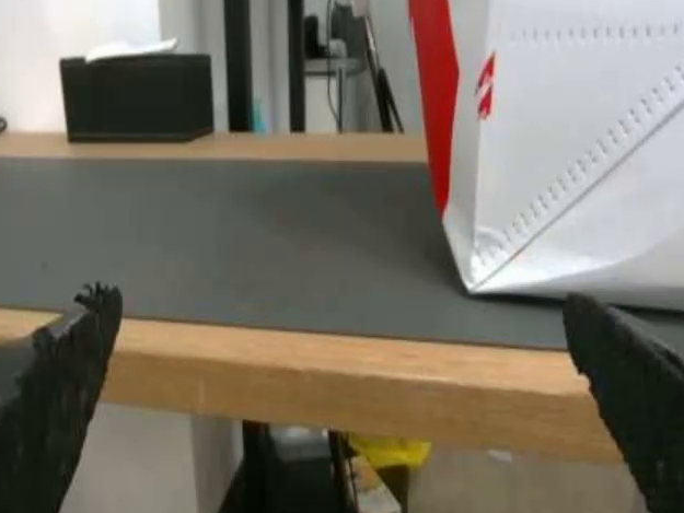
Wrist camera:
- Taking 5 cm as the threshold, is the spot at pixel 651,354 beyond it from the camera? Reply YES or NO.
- YES
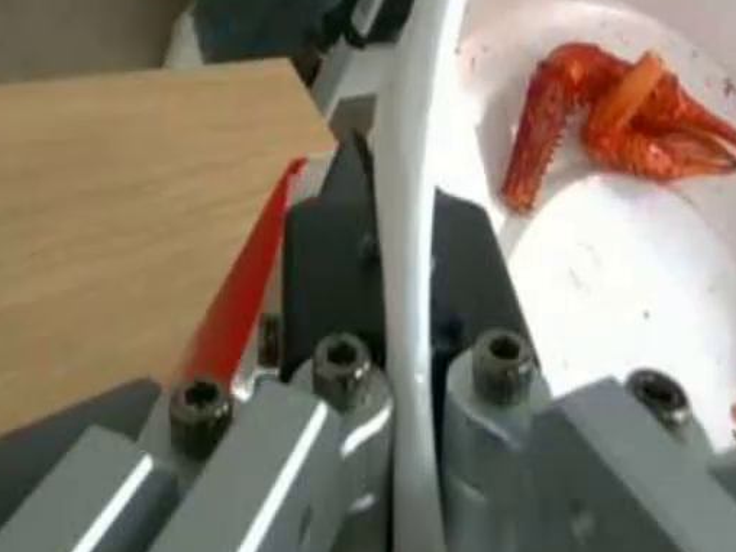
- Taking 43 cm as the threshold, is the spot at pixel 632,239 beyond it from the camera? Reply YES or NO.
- NO
